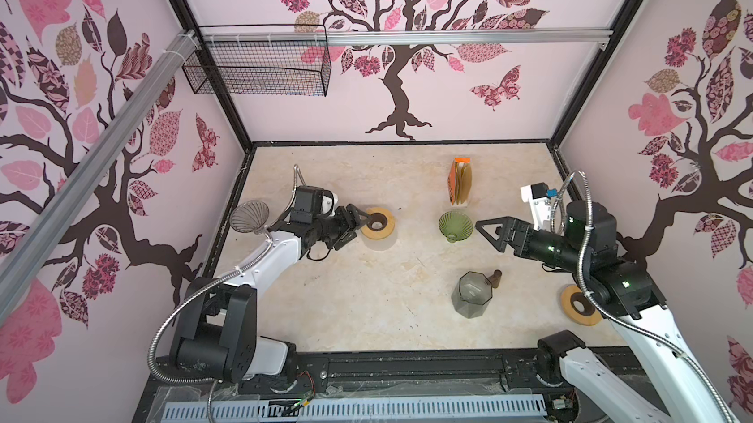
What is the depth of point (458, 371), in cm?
77.0
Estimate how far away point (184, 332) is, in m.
0.431
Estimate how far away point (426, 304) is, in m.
0.861
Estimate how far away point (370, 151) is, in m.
1.215
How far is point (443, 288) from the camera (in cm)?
88.7
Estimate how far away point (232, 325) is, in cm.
42.7
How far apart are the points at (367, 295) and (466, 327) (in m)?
0.267
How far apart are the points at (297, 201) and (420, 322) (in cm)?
44.6
